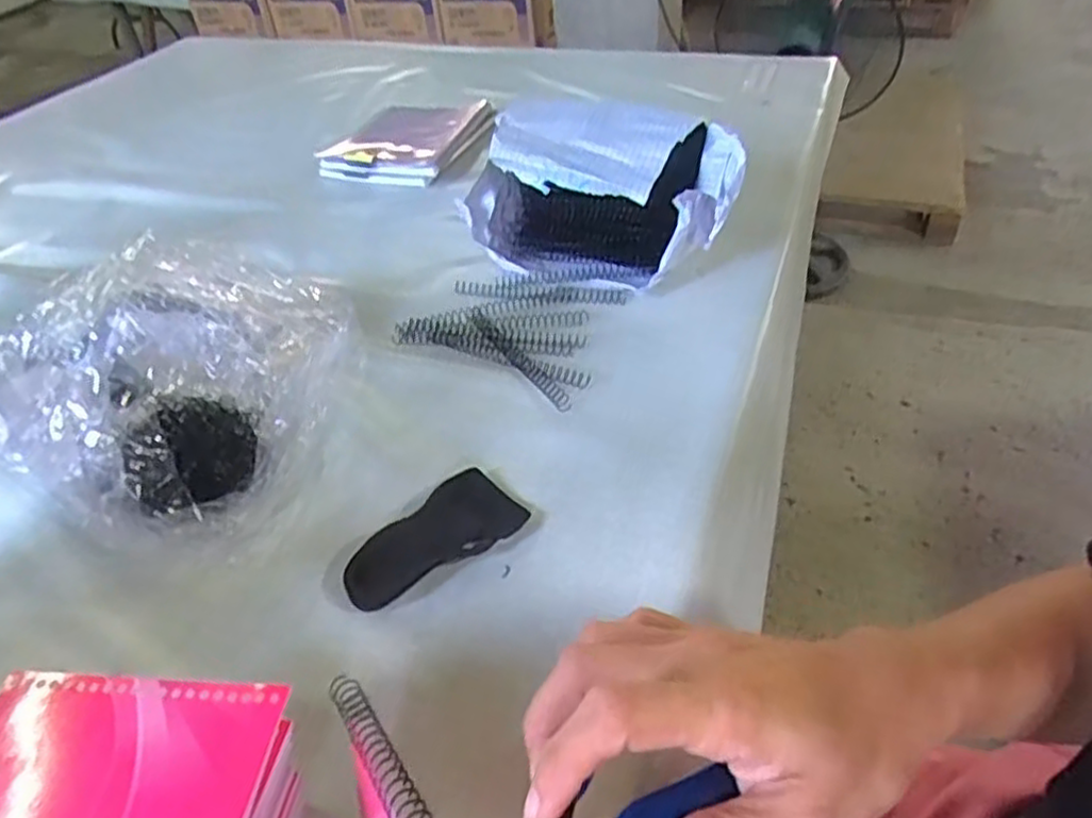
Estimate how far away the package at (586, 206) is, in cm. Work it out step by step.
Edges: (479, 176), (727, 216)
True size ≈ 23.3 cm
Size in the image = √((727 - 479)² + (216 - 176)²) = 251 px
Focal length ≈ 740 px
Depth = focal length · true size / size in the image = 740 · 23.3 / 251 = 68.7 cm
